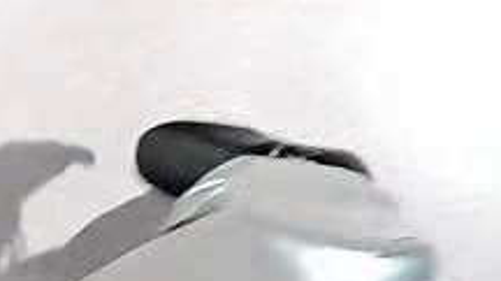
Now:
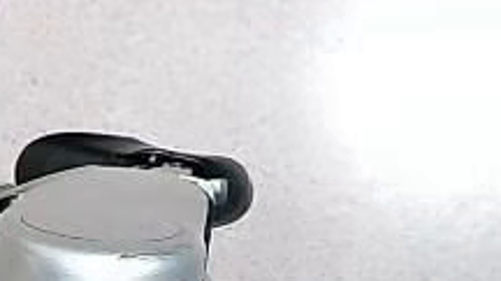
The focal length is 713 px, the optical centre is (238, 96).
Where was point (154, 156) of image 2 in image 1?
[277, 149]
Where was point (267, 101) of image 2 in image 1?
[390, 92]
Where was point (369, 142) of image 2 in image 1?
[497, 136]
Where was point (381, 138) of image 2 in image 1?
out of view
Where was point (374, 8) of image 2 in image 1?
out of view
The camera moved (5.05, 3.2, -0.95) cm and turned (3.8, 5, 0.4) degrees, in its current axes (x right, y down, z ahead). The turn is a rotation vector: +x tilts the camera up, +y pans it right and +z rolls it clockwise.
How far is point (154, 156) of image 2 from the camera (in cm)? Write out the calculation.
Same point in image 1: (277, 149)
Lens distortion: small
With the camera's turn undone = (277, 149) rotated by (-3.8, -5, -0.4) degrees = (215, 197)
Disparity in x = 215 - 154 = 61 px
Pixels from centre = 215 - 238 = -23 px
Depth = (focal length * move right - pixels from centre * move ahead) / disparity = (713 * 5.05 - (-23) * (-0.95)) / 61 = (3600.65 - 21.85) / 61 = 3578.8 / 61 = 58.7 cm
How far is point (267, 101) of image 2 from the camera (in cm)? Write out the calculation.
Same point in image 1: (390, 92)
Lens distortion: small
With the camera's turn undone = (390, 92) rotated by (-3.8, -5, -0.4) degrees = (326, 138)
Disparity in x = 326 - 267 = 59 px
Pixels from centre = 326 - 238 = 88 px
Depth = (focal length * move right - pixels from centre * move ahead) / disparity = (713 * 5.05 - 88 * (-0.95)) / 59 = (3600.65 - (-83.6)) / 59 = 3684.25 / 59 = 62.4 cm
